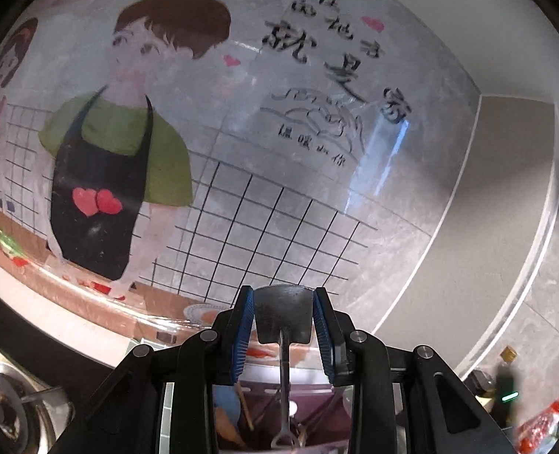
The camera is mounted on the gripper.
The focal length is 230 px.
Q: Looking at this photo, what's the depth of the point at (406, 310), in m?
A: 0.368 m
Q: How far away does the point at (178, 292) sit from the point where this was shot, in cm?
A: 29.0 cm
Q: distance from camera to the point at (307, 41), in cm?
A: 20.8 cm
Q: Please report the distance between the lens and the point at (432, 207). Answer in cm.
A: 33.6 cm
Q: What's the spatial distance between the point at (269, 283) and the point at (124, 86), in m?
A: 0.329 m
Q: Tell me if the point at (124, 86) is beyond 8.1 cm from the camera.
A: Yes
